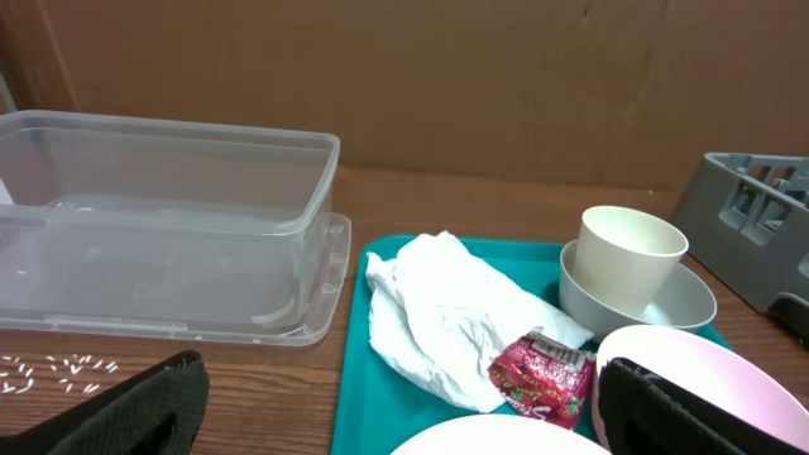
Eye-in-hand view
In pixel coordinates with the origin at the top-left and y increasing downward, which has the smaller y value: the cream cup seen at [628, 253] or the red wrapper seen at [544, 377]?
The cream cup.
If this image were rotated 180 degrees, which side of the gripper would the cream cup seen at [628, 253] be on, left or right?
Left.
